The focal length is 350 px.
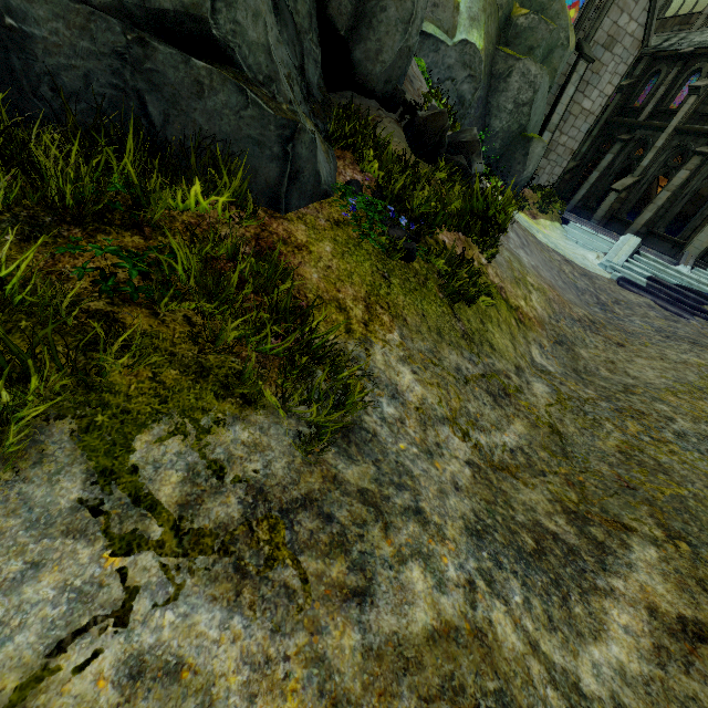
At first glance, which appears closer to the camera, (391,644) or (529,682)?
(391,644)

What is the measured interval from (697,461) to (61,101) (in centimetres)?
635

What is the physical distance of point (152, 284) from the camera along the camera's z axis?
1.90 metres

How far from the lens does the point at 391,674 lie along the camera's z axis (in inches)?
48.6

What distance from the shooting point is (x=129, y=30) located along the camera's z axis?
2469mm

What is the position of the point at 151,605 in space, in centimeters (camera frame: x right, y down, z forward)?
(-63, 78, 110)

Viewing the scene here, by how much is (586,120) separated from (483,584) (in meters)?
23.6

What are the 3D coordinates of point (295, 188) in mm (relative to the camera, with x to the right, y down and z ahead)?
(-545, -1552, 3322)

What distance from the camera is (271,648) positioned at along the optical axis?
1.14m

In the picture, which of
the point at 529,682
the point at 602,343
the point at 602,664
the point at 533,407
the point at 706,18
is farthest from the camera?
the point at 706,18

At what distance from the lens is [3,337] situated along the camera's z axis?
4.14 feet

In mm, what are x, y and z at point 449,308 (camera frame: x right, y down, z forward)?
(1110, -532, 4105)

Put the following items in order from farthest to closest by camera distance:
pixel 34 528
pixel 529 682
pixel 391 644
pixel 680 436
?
1. pixel 680 436
2. pixel 529 682
3. pixel 391 644
4. pixel 34 528

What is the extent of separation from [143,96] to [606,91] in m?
23.0

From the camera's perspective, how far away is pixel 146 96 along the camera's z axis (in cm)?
267

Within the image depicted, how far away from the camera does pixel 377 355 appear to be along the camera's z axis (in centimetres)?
281

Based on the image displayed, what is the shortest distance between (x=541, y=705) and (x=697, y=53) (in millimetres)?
29852

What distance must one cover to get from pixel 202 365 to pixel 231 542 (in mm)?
891

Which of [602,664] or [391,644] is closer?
[391,644]

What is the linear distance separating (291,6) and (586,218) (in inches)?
962

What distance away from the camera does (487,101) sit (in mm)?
12922

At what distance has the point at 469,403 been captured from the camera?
3.21 metres

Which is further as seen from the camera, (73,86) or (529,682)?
(73,86)
